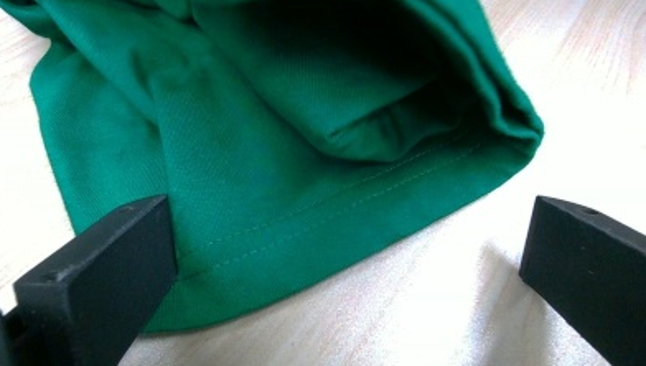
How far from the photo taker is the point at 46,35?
0.118 meters

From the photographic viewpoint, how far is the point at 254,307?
91 mm

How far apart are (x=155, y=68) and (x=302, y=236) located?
2.66 inches

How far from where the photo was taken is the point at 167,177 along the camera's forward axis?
0.093 metres

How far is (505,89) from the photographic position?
0.300 ft

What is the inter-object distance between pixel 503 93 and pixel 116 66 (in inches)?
4.26

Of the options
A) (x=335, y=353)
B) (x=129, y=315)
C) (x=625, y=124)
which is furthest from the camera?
(x=625, y=124)

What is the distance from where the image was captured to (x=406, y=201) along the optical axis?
94 mm

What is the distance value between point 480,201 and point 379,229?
0.033 m

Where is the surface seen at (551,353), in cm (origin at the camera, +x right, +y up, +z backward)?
(5.6, -4.2, -8.8)

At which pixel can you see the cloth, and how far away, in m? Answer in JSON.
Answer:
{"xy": [297, 150], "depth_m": 0.097}

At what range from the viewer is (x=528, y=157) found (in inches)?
4.26

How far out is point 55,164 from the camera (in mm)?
96

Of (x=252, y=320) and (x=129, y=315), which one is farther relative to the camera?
(x=252, y=320)

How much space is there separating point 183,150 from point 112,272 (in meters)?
0.040

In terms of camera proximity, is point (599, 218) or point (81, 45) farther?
point (81, 45)

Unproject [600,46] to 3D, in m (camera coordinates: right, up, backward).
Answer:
(0.106, 0.052, -0.138)

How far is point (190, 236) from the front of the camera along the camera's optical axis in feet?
0.283
